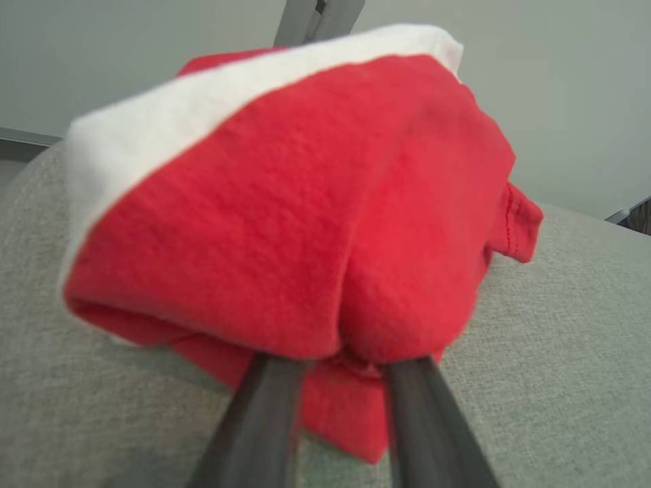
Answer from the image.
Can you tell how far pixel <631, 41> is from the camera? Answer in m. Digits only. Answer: 0.458
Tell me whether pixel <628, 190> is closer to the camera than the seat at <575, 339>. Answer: nope
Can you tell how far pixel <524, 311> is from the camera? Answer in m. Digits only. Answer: 0.178
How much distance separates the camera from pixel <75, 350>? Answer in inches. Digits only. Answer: 4.0
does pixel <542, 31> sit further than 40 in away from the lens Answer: nope
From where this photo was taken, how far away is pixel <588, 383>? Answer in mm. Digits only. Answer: 164
